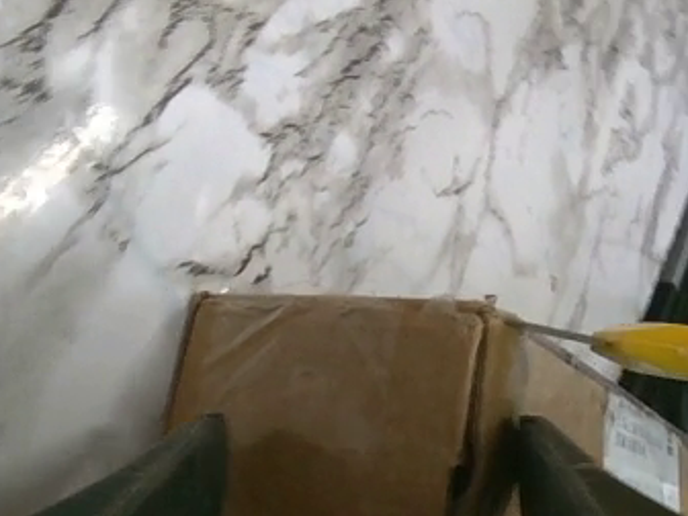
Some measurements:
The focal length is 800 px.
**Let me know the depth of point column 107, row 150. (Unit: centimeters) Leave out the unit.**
15.9

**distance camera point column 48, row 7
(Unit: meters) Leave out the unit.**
0.149

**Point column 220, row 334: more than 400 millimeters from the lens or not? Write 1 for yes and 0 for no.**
0

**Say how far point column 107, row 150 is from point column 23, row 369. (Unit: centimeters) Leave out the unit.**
4.4

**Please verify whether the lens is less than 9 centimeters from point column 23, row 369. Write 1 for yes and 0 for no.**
0

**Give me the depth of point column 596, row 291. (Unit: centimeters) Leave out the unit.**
40.0

